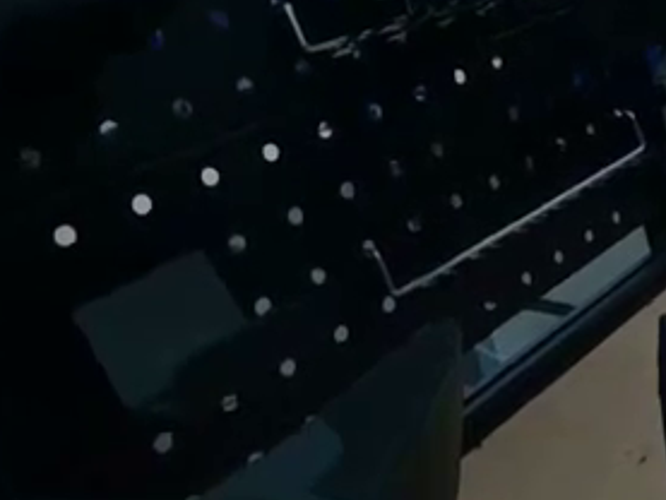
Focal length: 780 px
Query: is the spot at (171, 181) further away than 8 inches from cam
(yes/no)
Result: yes
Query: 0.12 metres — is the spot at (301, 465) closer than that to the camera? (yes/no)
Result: yes
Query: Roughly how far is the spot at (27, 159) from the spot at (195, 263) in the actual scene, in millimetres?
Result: Approximately 77 millimetres.
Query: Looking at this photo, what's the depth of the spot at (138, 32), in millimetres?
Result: Somewhere near 335 millimetres.
